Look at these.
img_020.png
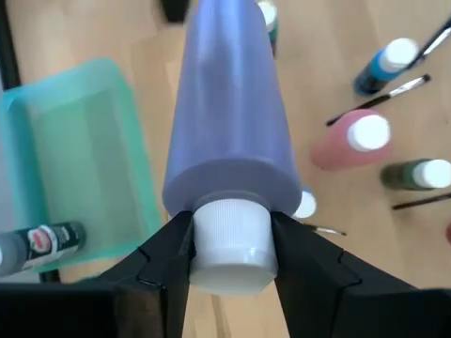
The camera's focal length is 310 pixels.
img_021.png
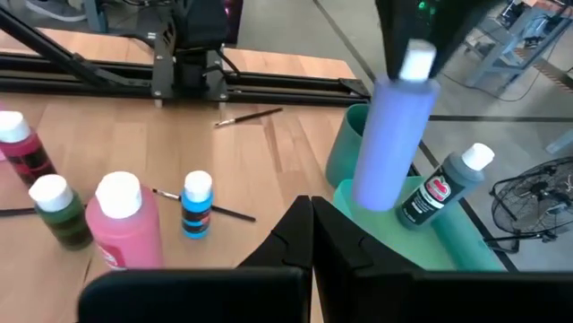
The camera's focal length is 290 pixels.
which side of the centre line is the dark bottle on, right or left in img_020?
left
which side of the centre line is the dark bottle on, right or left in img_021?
right
